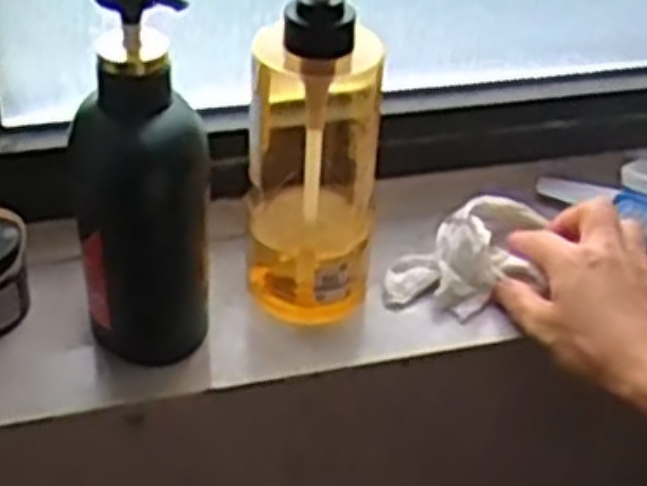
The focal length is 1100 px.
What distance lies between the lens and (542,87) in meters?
0.707

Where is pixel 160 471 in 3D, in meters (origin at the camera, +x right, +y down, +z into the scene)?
(-0.089, 0.124, 0.598)

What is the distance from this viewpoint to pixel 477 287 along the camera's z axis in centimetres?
64.0

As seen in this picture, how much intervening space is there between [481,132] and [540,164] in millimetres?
54

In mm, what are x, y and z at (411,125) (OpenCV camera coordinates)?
(54, -72, 678)

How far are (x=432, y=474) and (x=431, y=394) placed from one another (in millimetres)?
87

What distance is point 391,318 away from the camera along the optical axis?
0.622m

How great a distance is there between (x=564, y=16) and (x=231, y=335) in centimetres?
28.6

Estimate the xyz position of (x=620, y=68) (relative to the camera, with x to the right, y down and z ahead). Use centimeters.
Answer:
(19.3, -11.3, 72.1)

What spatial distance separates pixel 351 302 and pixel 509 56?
0.680 feet

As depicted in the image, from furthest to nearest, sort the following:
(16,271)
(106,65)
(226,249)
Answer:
(226,249) → (16,271) → (106,65)

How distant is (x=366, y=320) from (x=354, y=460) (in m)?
0.095

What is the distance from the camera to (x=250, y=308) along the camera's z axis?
0.621 meters

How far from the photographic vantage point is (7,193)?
24.54 inches

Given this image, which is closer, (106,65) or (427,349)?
(106,65)

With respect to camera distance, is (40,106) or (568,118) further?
(568,118)

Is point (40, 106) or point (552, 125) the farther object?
point (552, 125)

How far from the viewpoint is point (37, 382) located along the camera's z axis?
58.4 centimetres

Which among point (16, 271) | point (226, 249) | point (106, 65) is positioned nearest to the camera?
point (106, 65)

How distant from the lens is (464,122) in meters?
0.691

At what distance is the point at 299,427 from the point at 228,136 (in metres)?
0.172

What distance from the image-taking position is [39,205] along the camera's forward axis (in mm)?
628

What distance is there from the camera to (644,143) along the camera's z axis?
29.34 inches
